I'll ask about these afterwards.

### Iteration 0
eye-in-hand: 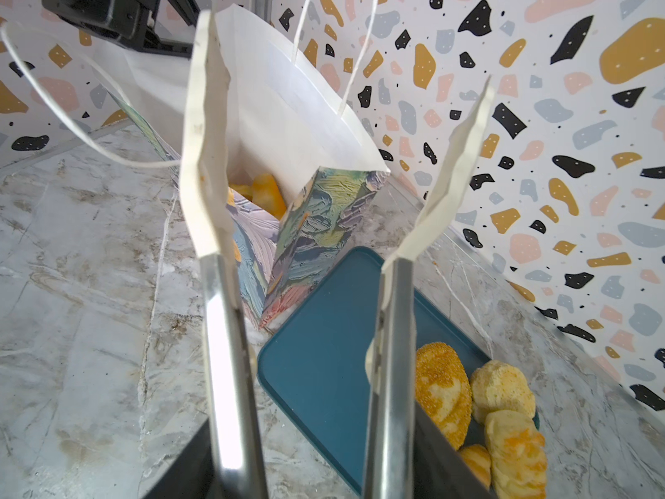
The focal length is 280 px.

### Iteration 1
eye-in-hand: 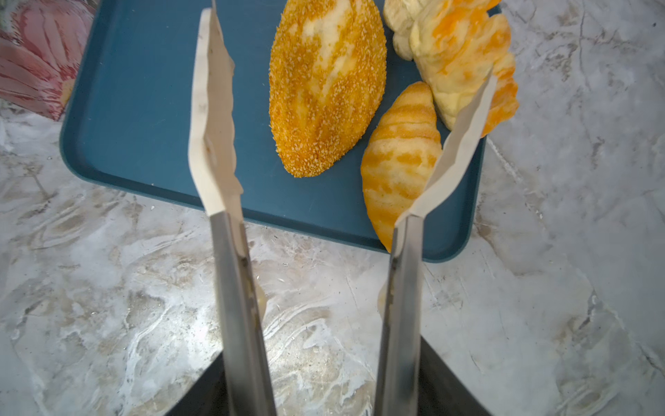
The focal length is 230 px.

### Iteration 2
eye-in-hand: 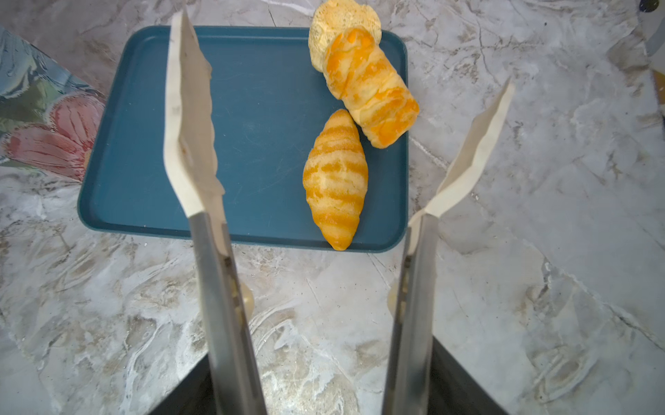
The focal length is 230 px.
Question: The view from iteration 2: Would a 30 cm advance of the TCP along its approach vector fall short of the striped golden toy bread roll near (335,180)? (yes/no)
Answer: No.

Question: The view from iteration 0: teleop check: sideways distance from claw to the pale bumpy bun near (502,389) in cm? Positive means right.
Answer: 25.9

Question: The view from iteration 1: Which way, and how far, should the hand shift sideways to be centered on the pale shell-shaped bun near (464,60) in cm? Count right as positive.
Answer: 10.3

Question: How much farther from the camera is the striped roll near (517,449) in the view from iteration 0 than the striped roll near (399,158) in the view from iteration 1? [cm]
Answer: 15.2

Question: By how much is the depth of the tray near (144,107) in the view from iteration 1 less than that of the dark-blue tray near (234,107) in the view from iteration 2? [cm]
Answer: 7.8

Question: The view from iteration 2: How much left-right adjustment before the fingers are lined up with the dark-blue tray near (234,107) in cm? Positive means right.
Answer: -11.5

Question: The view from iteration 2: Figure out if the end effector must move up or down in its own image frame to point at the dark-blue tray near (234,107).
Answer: up

